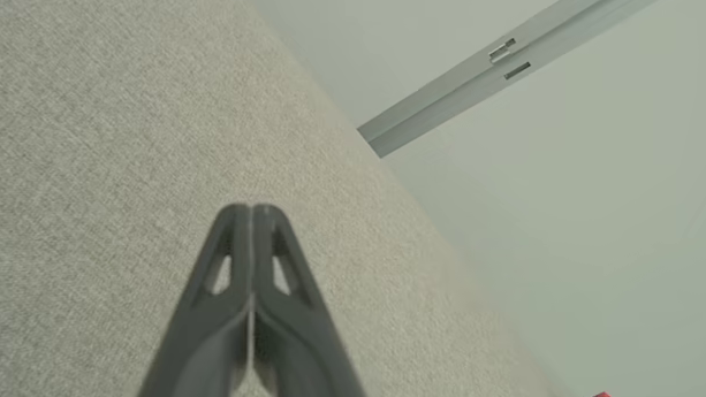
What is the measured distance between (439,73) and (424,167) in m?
0.158

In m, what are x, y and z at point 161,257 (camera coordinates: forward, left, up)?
(0.213, 0.075, -0.023)

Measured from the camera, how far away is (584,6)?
2.553 feet

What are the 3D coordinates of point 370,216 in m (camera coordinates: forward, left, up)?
(0.406, -0.011, -0.013)

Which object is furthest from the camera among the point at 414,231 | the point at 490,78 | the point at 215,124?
the point at 490,78

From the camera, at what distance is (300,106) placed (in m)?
0.402

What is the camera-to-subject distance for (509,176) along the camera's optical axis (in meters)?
0.921

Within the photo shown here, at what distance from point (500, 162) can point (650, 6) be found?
0.890ft

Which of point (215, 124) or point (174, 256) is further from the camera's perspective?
point (215, 124)

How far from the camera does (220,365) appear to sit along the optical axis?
0.070 metres

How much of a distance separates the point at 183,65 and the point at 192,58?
1.2 cm

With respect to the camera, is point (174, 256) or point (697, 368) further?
point (697, 368)

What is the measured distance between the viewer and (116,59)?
244 millimetres

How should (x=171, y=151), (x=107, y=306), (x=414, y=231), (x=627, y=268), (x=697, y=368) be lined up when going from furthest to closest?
(x=697, y=368)
(x=627, y=268)
(x=414, y=231)
(x=171, y=151)
(x=107, y=306)

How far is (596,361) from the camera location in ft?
3.782

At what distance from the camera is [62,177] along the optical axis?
0.618ft

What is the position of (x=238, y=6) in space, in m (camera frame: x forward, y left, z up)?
(0.406, 0.083, 0.143)

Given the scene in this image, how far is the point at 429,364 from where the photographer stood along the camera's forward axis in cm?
36.4

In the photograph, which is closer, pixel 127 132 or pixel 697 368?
pixel 127 132

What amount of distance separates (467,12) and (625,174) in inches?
14.24

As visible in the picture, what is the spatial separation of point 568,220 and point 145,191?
85.4 cm

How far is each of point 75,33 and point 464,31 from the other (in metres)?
0.632

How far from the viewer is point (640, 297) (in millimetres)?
1061
